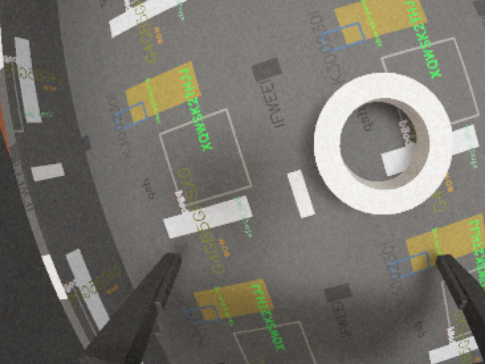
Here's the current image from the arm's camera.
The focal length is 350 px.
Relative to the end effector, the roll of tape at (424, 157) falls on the right.
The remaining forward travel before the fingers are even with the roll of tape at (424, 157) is 0.7 cm.
